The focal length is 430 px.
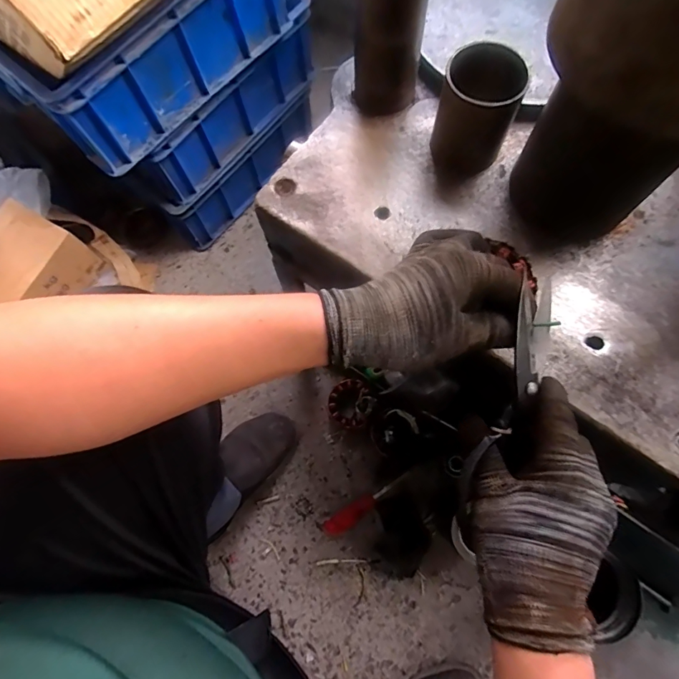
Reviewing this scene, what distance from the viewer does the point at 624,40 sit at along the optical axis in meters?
0.224

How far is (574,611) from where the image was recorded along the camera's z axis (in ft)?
0.860

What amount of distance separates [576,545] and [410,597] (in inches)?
21.58

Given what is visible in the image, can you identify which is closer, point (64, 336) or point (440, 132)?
point (64, 336)

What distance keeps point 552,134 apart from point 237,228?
0.710 metres

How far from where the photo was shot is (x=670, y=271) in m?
0.392

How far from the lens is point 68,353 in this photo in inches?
9.94

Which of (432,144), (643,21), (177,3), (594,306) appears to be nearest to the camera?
(643,21)

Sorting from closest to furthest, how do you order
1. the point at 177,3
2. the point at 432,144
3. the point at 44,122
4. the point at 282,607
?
the point at 432,144 → the point at 177,3 → the point at 282,607 → the point at 44,122

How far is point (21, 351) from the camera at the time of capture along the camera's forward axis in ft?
0.807

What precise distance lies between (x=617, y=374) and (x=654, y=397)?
34 millimetres

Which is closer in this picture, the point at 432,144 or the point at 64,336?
the point at 64,336

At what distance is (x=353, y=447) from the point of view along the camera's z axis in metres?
0.782

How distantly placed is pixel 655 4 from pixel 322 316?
23.2 cm

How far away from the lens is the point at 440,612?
0.711 meters

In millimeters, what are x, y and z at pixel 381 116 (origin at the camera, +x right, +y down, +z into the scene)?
(44, -235, 451)

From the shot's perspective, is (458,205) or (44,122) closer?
(458,205)

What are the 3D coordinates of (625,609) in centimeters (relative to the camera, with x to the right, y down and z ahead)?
(37.7, 35.6, 56.5)

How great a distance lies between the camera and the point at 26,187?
680 millimetres

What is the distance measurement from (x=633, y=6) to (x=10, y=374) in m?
0.379

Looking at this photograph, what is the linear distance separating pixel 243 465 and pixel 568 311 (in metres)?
0.553

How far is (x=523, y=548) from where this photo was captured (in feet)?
0.884

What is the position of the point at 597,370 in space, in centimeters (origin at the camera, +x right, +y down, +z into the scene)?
(22.2, 2.7, 36.9)
